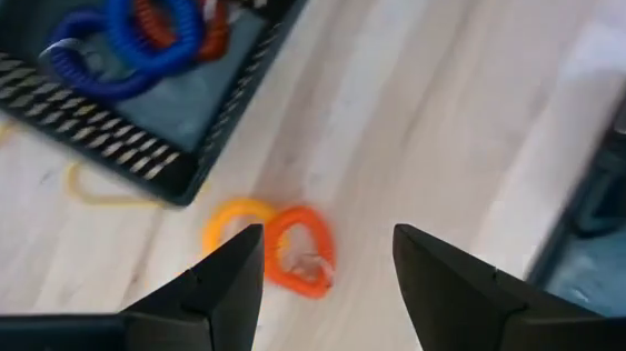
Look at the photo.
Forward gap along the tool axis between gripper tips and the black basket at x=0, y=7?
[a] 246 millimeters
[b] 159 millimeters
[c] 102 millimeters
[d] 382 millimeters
c
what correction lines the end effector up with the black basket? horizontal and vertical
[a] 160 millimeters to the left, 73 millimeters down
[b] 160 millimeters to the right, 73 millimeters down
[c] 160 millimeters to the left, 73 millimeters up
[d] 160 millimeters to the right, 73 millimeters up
c
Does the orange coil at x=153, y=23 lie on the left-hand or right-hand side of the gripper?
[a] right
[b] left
b
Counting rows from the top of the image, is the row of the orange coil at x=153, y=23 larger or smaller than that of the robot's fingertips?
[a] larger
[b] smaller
b
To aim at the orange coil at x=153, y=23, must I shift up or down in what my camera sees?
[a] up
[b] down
a
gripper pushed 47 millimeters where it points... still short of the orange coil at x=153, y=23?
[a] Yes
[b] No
a
